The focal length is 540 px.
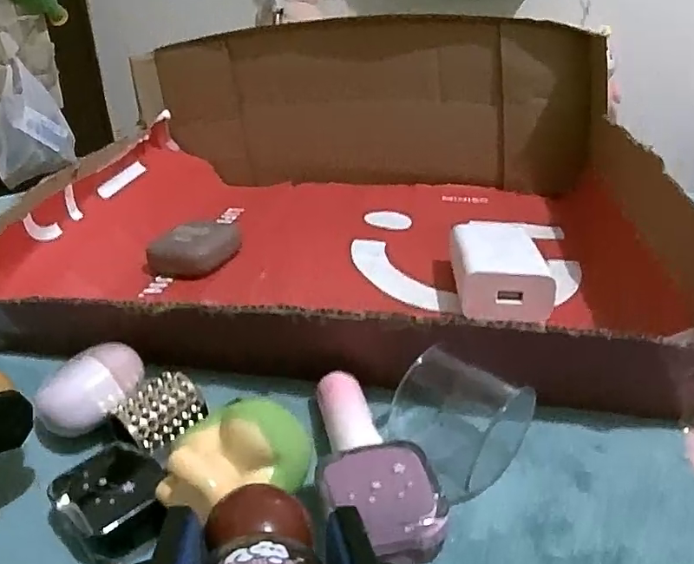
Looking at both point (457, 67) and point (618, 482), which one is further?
point (457, 67)

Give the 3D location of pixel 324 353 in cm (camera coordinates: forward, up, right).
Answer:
(19.8, -2.7, -0.8)

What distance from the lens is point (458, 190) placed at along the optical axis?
1.364 feet

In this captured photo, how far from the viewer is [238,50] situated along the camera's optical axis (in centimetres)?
40.6

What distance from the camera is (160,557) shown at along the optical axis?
83mm

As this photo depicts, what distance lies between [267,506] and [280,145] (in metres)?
0.371

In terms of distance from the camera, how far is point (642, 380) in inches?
6.91

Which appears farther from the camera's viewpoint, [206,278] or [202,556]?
[206,278]

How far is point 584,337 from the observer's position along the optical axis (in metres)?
0.166

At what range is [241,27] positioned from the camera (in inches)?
54.40

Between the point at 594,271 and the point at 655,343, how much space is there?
0.137 m

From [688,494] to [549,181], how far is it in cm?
29.3

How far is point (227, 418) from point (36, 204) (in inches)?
9.26

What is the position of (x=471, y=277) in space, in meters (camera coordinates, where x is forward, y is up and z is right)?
(0.240, 0.003, 0.057)

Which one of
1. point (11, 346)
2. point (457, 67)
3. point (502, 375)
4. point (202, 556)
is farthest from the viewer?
point (457, 67)

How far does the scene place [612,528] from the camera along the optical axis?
14.3 cm

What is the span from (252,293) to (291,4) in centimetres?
123.8

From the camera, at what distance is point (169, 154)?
1.434ft

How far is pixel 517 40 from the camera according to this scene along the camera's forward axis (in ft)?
1.176

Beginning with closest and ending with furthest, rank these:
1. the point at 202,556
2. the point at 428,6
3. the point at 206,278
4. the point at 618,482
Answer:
the point at 202,556 → the point at 618,482 → the point at 206,278 → the point at 428,6

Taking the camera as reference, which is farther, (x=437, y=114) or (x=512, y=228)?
(x=437, y=114)

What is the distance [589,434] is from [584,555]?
2.23 inches

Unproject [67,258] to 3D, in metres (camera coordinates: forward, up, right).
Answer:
(0.301, 0.021, -0.173)
